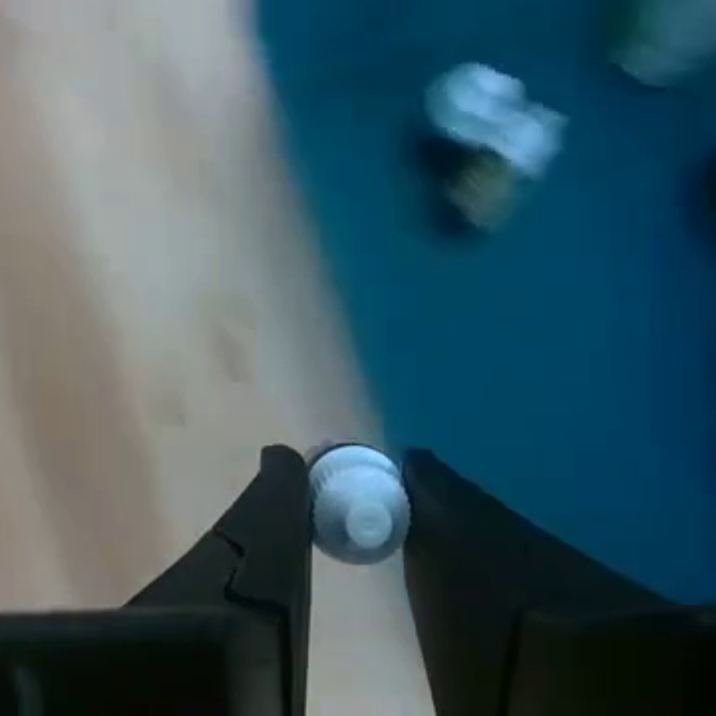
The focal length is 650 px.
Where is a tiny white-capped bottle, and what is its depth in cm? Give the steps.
Position in the image: (360, 514)
Opposite edges: (355, 445), (365, 564)
Apparent size = √((365 − 355)² + (564 − 445)²) = 119 px
Physical size ≈ 1.8 cm
Depth = focal length × physical size / apparent size = 650 × 1.8 / 119 = 9.8 cm
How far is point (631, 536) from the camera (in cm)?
23.1
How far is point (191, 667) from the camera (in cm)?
3.7
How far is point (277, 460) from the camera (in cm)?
10.2
